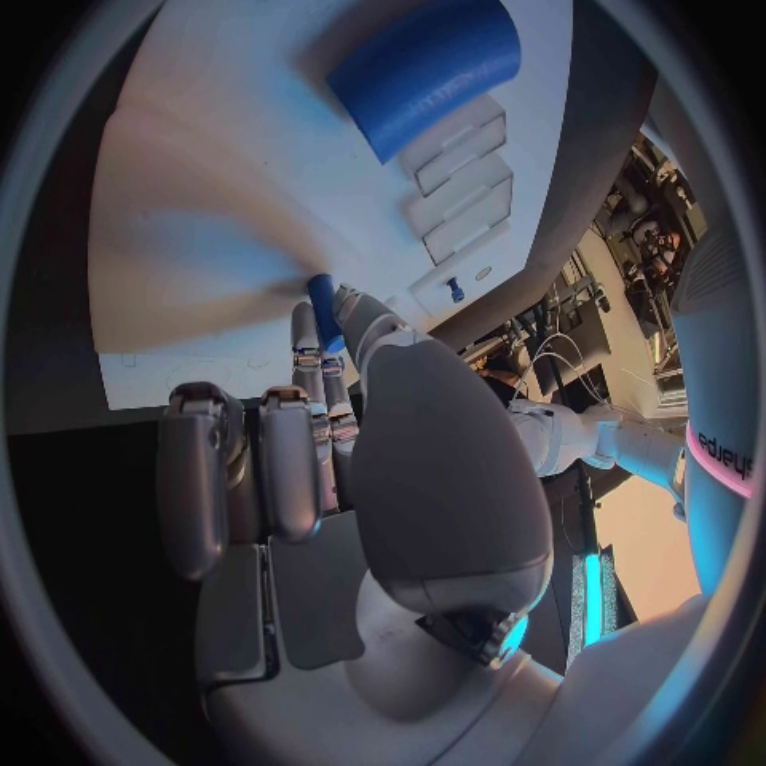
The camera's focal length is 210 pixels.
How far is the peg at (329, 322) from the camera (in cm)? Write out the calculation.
True span ≈ 4.2 cm
Edges: (317, 277), (337, 351)
Span in pixels = √((337 - 317)² + (351 - 277)²) = 77 px
Distance = focal length · true span / span in pixels = 210 · 4.2 / 77 = 11.5 cm
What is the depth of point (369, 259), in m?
0.15
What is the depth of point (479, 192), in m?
0.10
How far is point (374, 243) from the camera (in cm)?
13.5
